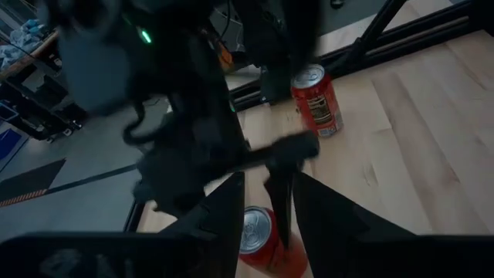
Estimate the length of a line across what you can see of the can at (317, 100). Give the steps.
True span ≈ 6.0 cm
Edges: (298, 107), (334, 95)
Apparent span = sqrt((334 - 298)^2 + (107 - 95)^2) = 38 px
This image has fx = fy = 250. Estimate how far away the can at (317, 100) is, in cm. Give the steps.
Distance from the camera = focal length * true span / apparent span = 250 * 6.0 / 38 = 39.5 cm
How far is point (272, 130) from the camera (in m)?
0.53
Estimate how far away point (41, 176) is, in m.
3.03
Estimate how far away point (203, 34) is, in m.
0.19
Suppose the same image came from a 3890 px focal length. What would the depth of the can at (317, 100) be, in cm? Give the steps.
Distance from the camera = focal length * true span / apparent span = 3890 * 6.0 / 38 = 614.2 cm
